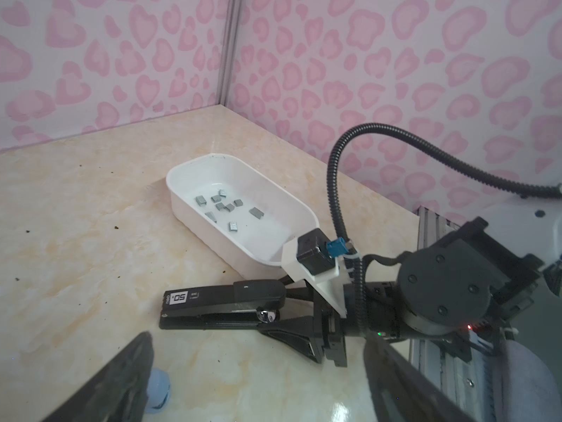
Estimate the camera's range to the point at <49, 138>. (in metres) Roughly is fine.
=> Approximately 0.44 metres.
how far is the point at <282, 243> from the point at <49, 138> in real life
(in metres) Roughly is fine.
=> About 0.52 metres, straight-line.
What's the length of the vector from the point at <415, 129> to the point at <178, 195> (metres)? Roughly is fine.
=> Roughly 0.62 metres.
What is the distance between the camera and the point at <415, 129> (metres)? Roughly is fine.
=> About 0.66 metres.
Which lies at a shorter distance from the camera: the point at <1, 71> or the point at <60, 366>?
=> the point at <60, 366>
